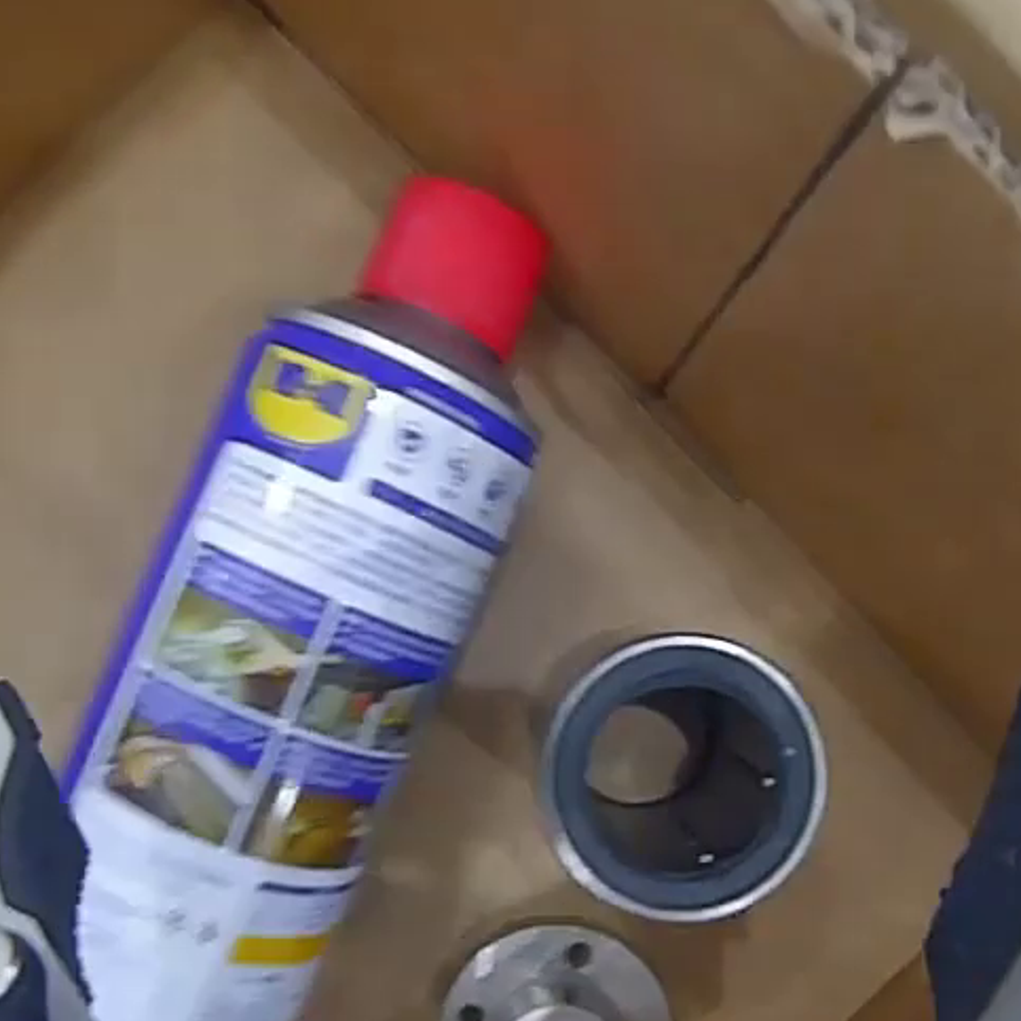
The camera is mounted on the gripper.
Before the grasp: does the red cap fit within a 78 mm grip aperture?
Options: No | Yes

Yes

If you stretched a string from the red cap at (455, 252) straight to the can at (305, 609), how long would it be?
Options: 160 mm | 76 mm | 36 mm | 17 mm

76 mm

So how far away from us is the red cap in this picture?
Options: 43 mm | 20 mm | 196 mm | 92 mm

196 mm

